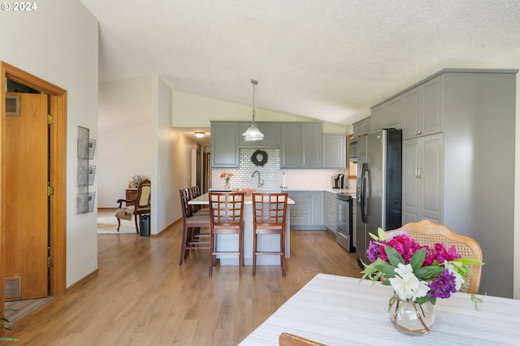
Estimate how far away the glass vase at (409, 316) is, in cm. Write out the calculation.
Edge pixels: (388, 316), (435, 316)
Physical size ~ 14.9 cm
Size in the image = 435 - 388 = 47 px
Focal length ~ 270 px
Depth = focal length * physical size / size in the image = 270 * 14.9 / 47 = 85.6 cm
